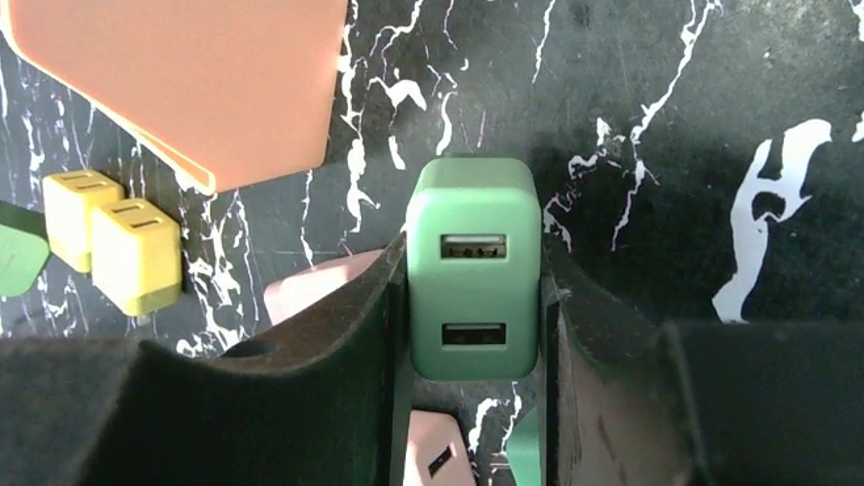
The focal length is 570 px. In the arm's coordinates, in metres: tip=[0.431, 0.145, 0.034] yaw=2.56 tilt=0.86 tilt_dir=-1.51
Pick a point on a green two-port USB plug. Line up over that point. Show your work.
Green two-port USB plug: at (473, 264)
Spot straight below the gripper: (516, 226)
Error right in the image: about 0.020 m (as if seen from straight overhead; perspective puts the point's pixel left of the landing spot)
Error up in the image: about 0.008 m (as if seen from straight overhead; perspective puts the point's pixel below the landing spot)
Image right, in the arm's axes = (cos(yaw), sin(yaw)) = (cos(2.56), sin(2.56)) = (-0.836, 0.549)
Image up, in the arm's axes = (-sin(yaw), cos(yaw)) = (-0.549, -0.836)
Move = error right * image right + error up * image up = 0.020 * (-0.836, 0.549) + 0.008 * (-0.549, -0.836) = (-0.021, 0.004) m
Goal = tip + move = (0.431, 0.145) + (-0.021, 0.004) = (0.410, 0.149) m
Distance to move = sqrt((-0.021)^2 + 0.004^2) = 0.021 m
Lined up before the move (within 0.02 m)? 0.021 >= 0.02, so no
